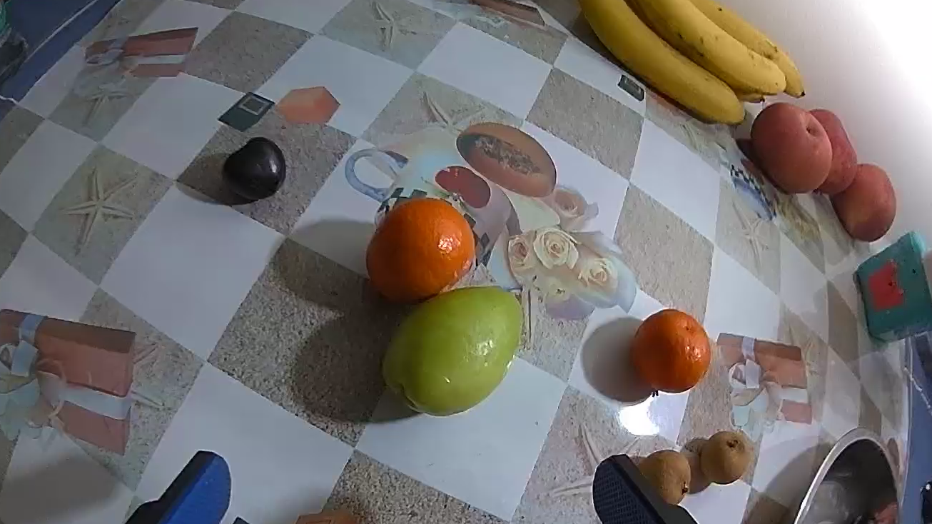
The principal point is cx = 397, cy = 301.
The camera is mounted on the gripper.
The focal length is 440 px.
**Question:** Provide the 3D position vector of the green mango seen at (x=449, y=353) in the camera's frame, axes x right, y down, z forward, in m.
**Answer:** 0.013, 0.008, 0.136

